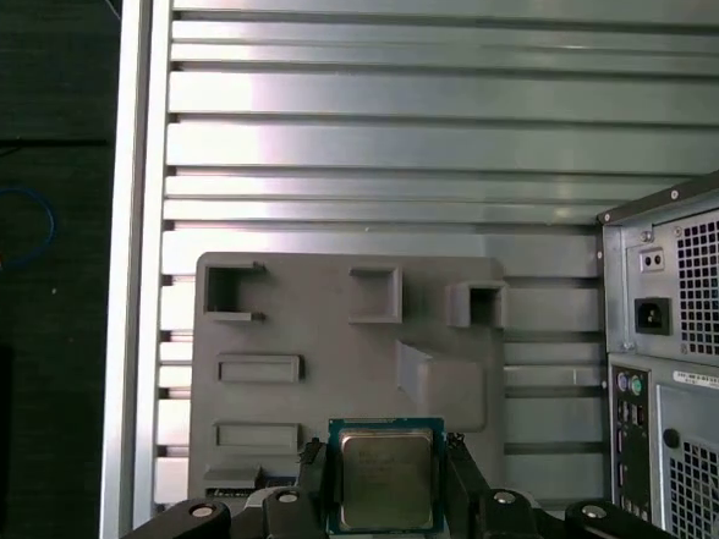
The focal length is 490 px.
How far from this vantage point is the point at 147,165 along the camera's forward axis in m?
0.35

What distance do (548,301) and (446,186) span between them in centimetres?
11.3

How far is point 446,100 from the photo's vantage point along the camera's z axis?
14.34 inches

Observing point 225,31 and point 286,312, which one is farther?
point 225,31

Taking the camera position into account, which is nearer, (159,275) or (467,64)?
(159,275)

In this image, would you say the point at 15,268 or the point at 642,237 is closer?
the point at 642,237

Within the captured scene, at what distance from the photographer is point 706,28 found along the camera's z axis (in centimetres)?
38.1

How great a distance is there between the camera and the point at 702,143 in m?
0.37

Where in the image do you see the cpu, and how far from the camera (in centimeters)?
(385, 477), 15.0 centimeters

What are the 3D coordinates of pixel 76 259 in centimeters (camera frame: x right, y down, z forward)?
(-70.1, -2.4, 118.8)

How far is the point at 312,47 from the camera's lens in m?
0.36

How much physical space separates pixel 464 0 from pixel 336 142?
15.1 centimetres

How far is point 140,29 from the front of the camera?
359 millimetres

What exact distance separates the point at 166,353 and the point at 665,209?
34.0 centimetres

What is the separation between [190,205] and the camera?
35.0 centimetres

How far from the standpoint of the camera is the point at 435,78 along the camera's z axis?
36.5cm

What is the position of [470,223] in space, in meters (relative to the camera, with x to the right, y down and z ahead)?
(0.082, -0.034, 0.357)

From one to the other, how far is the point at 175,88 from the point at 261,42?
0.239 ft
